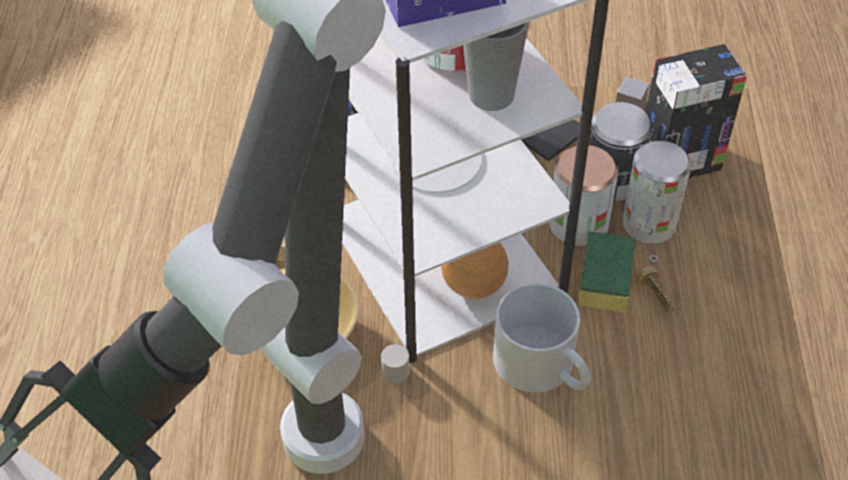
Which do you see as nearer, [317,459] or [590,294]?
[317,459]

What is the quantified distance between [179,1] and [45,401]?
3.710 ft

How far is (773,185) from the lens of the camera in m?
2.50

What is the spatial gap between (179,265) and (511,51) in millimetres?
423

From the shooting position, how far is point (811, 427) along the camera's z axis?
4.306ft

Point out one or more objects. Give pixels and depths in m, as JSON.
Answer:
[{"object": "mug", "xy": [538, 328], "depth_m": 1.394}, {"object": "cylinder", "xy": [395, 364], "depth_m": 1.329}]

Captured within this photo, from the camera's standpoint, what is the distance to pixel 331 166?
38.17 inches

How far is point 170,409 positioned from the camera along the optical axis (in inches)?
35.74

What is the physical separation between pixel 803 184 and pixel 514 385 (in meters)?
1.38

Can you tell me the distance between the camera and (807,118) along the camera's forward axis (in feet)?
8.62

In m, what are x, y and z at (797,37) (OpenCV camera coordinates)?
(0.874, -0.474, 2.795)

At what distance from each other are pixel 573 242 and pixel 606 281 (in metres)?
0.08

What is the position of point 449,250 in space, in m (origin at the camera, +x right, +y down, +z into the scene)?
(0.027, 0.011, 1.275)

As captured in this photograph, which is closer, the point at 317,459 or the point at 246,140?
the point at 246,140

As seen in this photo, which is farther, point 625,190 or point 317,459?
point 625,190

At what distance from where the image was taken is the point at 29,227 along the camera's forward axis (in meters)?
2.45

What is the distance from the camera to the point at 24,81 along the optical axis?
272.4cm

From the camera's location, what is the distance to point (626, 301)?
1394 mm
